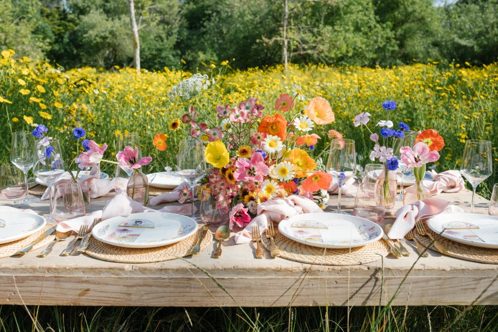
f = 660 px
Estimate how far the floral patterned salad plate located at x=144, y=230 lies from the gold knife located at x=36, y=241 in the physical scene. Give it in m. roughly 0.28 meters
